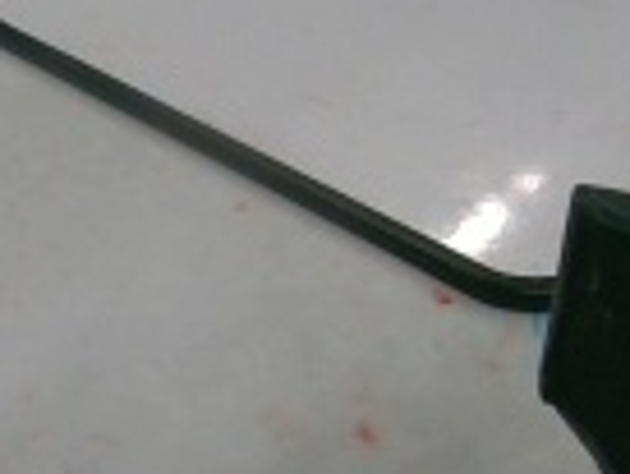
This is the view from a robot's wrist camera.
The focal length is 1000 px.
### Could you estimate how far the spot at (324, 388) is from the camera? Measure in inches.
The distance between the camera and the spot at (324, 388) comes out to 6.3 inches.

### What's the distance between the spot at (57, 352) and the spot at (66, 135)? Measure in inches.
From the spot at (57, 352) to the spot at (66, 135) it is 2.2 inches.

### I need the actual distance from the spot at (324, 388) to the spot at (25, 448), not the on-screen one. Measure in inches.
The segment joining the spot at (324, 388) and the spot at (25, 448) has a length of 1.9 inches.

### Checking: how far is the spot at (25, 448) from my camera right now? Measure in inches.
Relative to the camera, the spot at (25, 448) sits at a depth of 6.1 inches.

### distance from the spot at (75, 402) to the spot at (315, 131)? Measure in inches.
The real-world distance between the spot at (75, 402) and the spot at (315, 131) is approximately 2.8 inches.

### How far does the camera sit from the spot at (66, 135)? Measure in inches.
The photo places the spot at (66, 135) at a depth of 8.0 inches.

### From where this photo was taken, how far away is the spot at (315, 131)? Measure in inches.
The estimated depth of the spot at (315, 131) from the camera is 7.7 inches.

